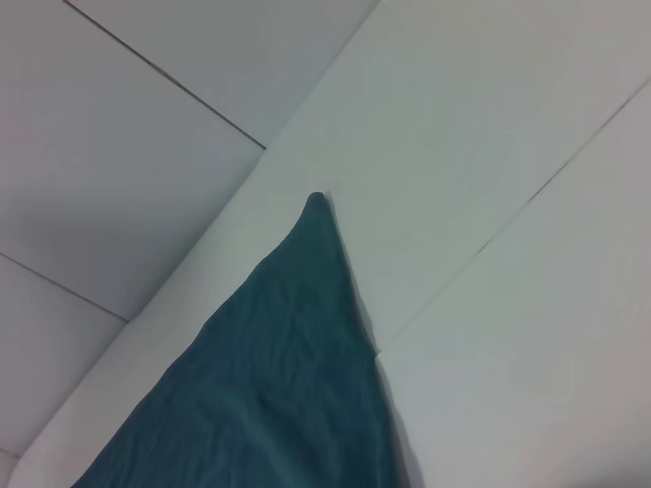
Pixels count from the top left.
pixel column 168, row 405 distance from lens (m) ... 0.653
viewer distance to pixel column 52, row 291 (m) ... 0.969
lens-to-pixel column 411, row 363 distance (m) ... 0.363
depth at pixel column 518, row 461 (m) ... 0.268
